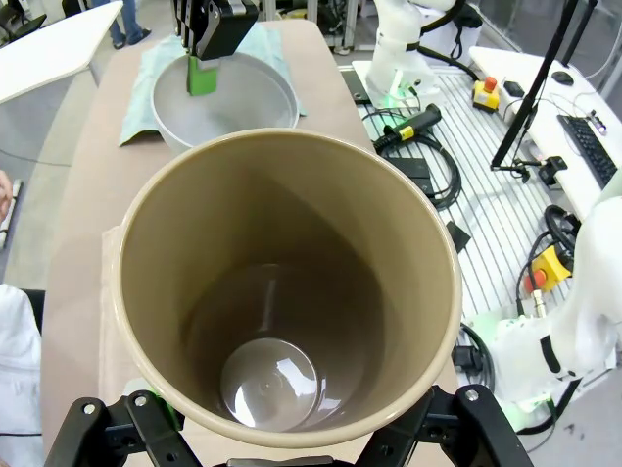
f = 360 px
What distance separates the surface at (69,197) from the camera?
55.7 centimetres

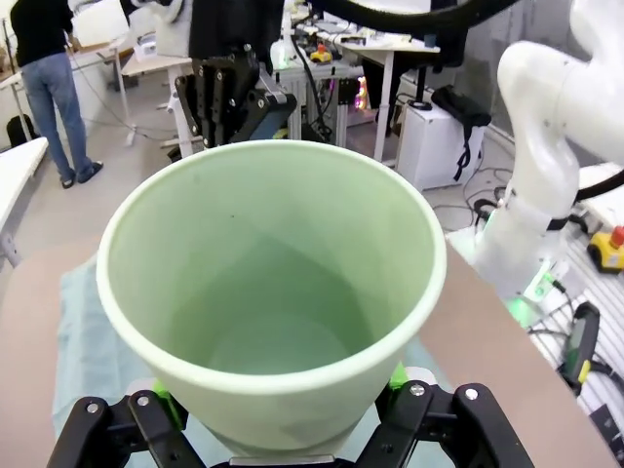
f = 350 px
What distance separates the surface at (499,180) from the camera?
226.3 centimetres

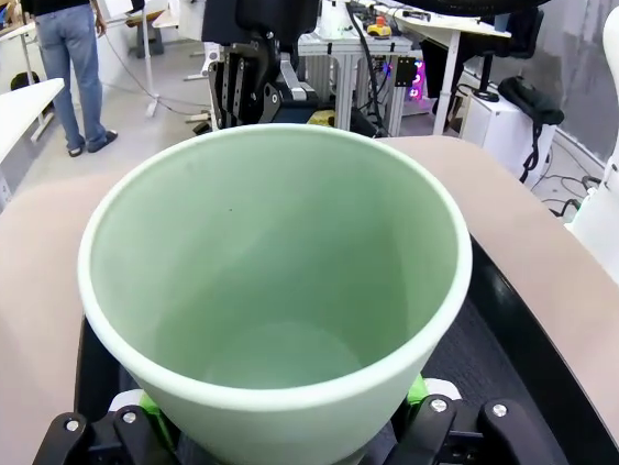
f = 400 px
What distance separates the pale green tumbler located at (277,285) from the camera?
15.0 centimetres

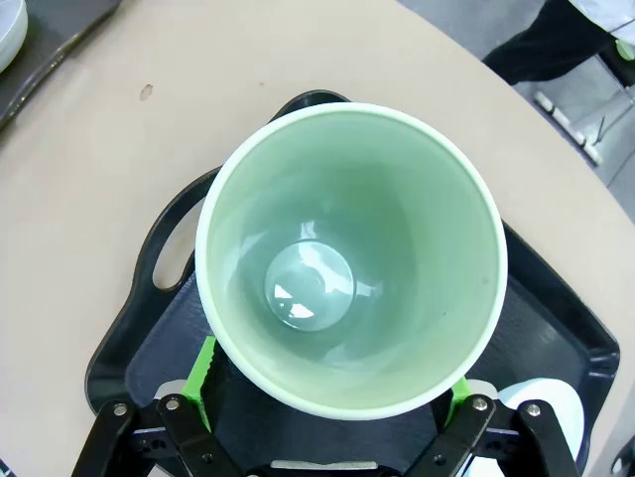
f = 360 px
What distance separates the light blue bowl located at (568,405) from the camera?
21.1 centimetres

